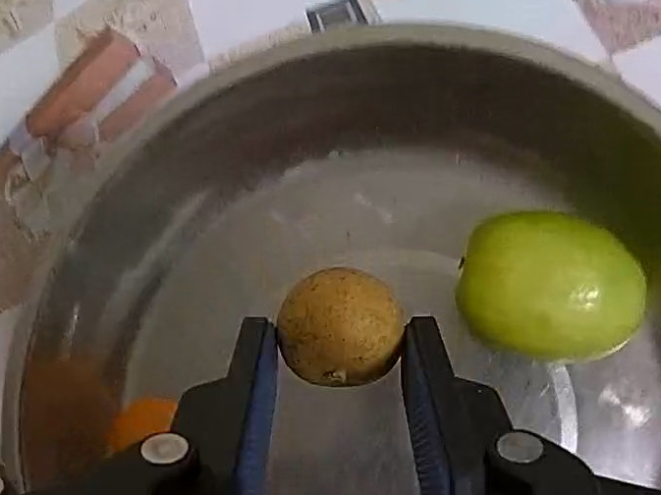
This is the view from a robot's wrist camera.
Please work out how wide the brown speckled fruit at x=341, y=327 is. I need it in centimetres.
2.6 cm
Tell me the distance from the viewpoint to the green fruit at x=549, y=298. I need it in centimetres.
13.5 cm
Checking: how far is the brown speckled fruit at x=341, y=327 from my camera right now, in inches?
4.4 in
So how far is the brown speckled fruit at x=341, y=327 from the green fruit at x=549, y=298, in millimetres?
55 mm
